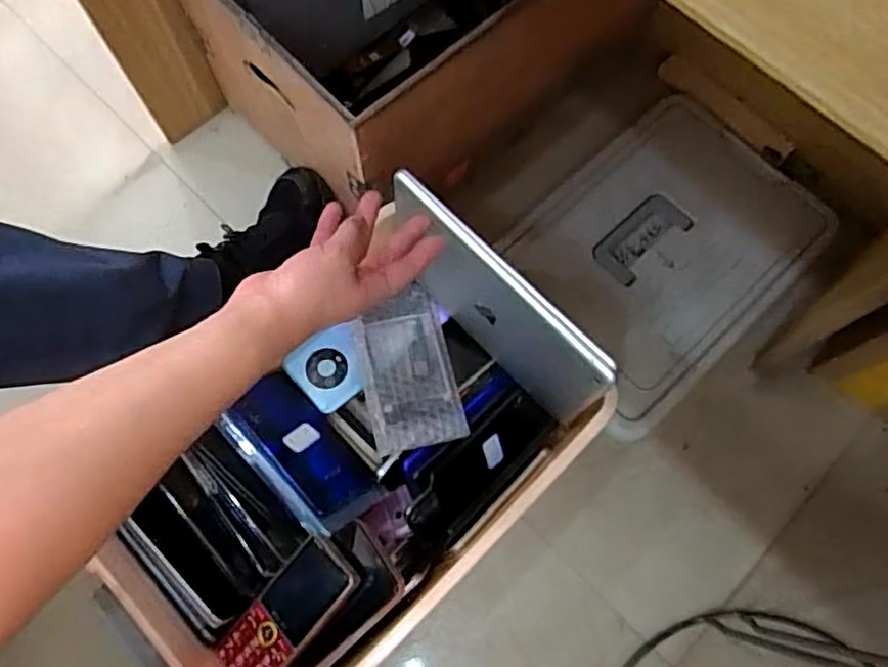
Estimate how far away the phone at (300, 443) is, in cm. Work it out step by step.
Opposite edges: (246, 393), (356, 517)
True size across the line of sight ≈ 15.3 cm
Size in pixels = √((356 − 246)² + (517 − 393)²) = 166 px
Focal length ≈ 650 px
Depth = focal length × true size ÷ size in pixels = 650 × 15.3 ÷ 166 = 59.9 cm
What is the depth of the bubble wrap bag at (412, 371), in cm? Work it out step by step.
Opposite edges: (387, 298), (427, 447)
True size across the line of sight ≈ 14.9 cm
Size in pixels = √((427 − 387)² + (447 − 298)²) = 154 px
Depth = focal length × true size ÷ size in pixels = 650 × 14.9 ÷ 154 = 62.9 cm
